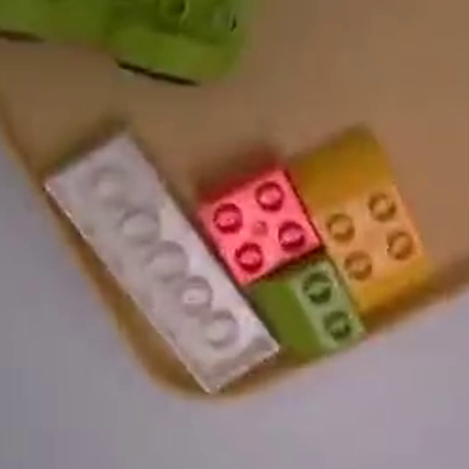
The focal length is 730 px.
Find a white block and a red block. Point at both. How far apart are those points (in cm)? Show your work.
White block: pixel (113, 197), depth ≈ 24.9 cm
Red block: pixel (258, 225), depth ≈ 25.2 cm
Difference across the image ≈ 5.0 cm
Depth difference = 25.2 − 24.9 = 0.3 cm
Total distance = √(difference across the image² + depth difference²) = √(5.0² + 0.3²) = 5.0 cm
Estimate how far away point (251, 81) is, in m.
0.259
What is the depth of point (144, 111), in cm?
25.5
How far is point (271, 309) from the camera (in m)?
0.263
